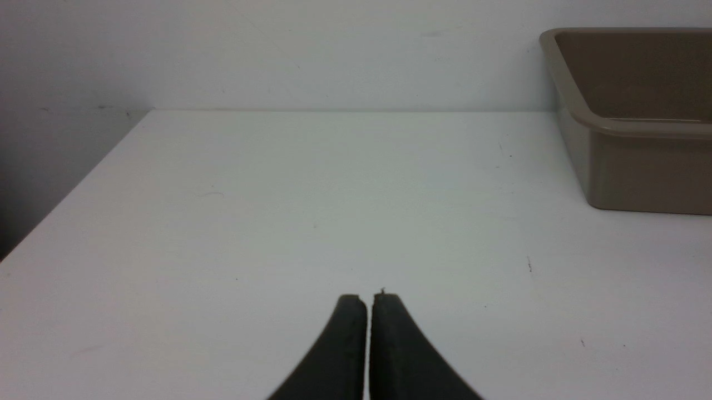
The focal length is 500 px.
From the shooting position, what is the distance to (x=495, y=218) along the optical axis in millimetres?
416

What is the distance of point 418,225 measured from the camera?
0.412m

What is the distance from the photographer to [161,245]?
400 mm

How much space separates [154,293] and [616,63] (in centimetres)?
47.3

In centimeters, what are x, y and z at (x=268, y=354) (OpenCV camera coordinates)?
(-5.6, 9.2, 31.3)

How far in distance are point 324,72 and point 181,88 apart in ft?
0.553

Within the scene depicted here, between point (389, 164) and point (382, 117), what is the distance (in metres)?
0.103

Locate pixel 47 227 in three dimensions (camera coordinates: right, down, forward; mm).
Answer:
(-261, 18, 423)

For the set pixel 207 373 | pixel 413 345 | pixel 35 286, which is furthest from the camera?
pixel 35 286

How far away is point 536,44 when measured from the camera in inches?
20.75

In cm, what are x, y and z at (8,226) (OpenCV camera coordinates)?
(-51.3, 2.9, 73.7)

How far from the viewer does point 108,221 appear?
428 mm

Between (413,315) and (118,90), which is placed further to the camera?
(118,90)

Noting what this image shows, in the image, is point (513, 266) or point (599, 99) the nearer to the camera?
point (513, 266)

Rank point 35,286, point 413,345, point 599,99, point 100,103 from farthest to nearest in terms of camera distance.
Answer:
1. point 100,103
2. point 599,99
3. point 35,286
4. point 413,345

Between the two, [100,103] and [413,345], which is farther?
[100,103]

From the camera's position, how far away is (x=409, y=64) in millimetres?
548

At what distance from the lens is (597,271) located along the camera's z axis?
1.189ft

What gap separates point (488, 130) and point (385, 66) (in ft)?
0.432

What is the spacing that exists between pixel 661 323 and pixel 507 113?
0.308 m

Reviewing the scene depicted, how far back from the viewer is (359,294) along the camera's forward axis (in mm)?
351

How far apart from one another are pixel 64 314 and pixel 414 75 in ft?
1.319

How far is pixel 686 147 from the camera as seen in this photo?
1.149 ft
